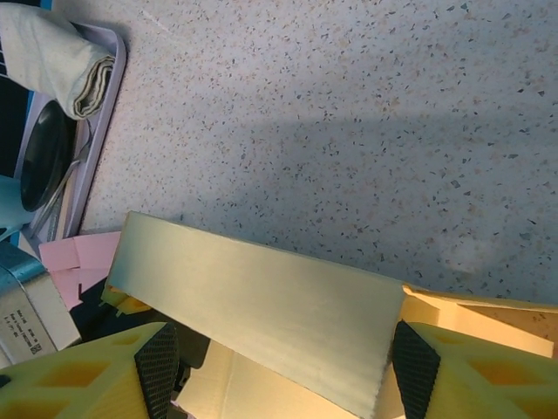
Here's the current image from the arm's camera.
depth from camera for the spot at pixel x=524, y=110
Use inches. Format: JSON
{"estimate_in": 6.5}

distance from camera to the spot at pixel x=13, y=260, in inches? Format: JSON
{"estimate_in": 4.9}

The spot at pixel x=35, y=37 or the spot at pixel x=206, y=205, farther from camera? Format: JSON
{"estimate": "spot at pixel x=35, y=37"}

